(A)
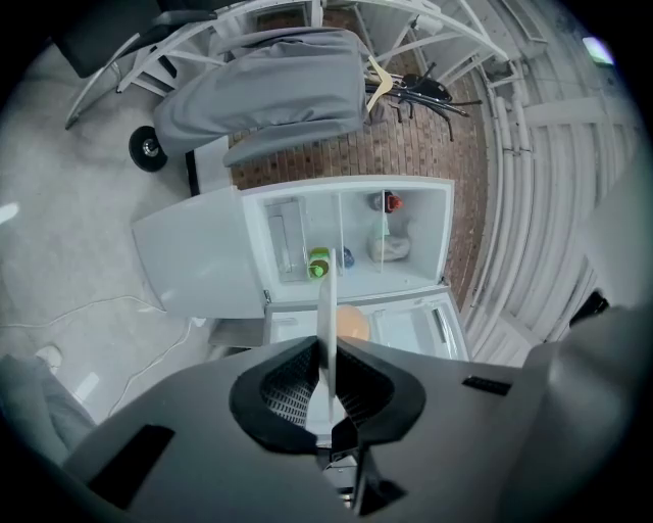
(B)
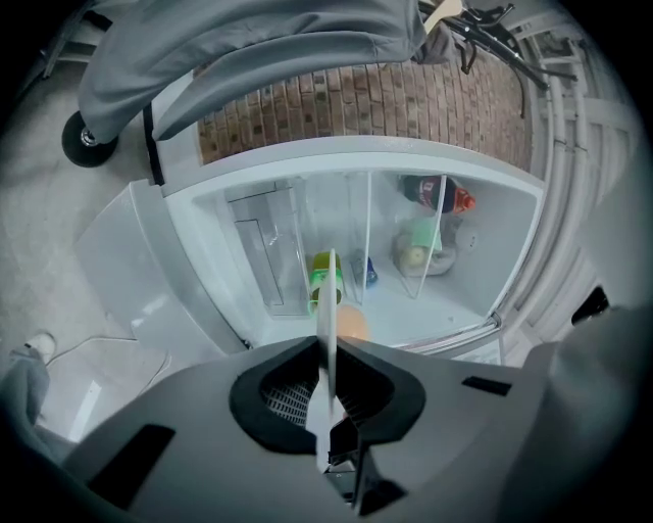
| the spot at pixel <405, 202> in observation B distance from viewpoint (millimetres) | 579 |
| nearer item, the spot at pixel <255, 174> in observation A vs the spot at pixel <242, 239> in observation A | spot at pixel <242, 239> in observation A |
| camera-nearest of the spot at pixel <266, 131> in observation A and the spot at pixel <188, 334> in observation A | spot at pixel <266, 131> in observation A |
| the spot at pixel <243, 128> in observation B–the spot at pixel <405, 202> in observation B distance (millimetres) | 779 |
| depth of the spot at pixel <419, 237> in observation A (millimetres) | 703 |
